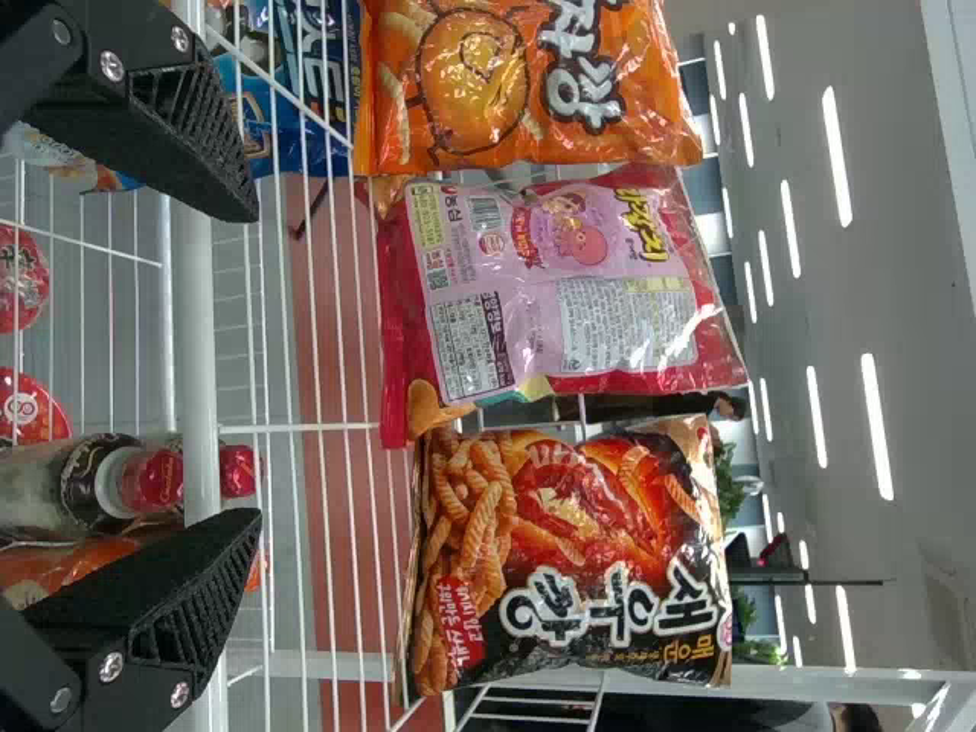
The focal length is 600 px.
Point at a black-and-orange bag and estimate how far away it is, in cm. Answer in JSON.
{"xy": [572, 555], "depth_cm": 34.7}
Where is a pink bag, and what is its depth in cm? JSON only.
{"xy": [534, 290], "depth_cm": 34.5}
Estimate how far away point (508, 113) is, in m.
0.376
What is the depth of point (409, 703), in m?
0.345
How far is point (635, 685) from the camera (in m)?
0.396
